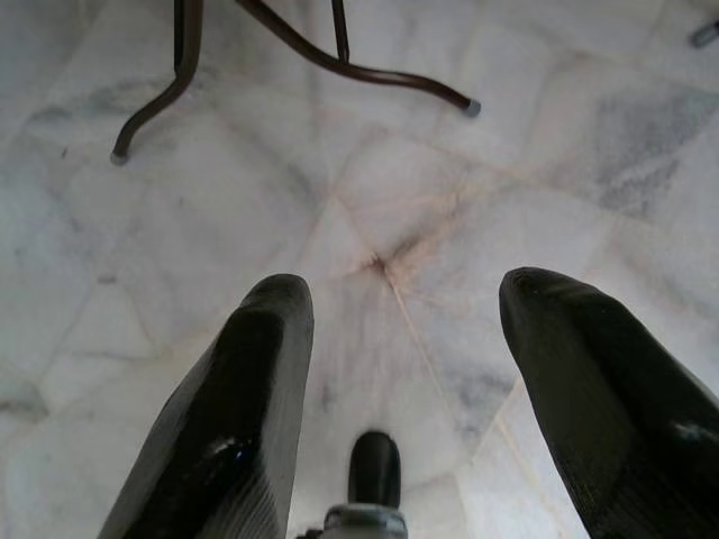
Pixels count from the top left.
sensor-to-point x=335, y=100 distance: 816 mm
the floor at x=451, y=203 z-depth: 726 mm
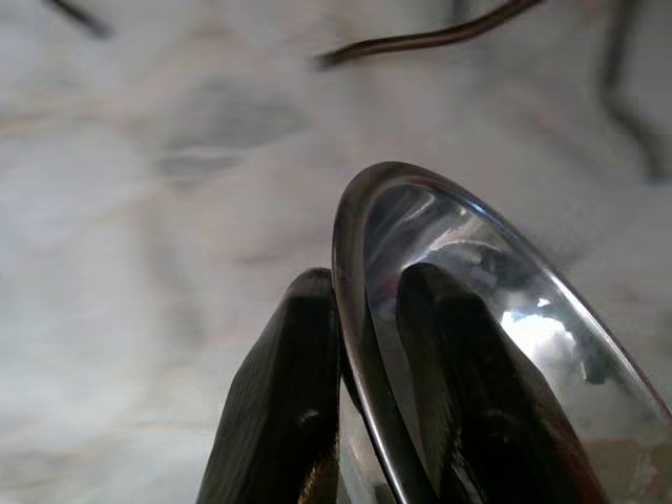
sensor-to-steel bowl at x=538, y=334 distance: 205 mm
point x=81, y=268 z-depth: 769 mm
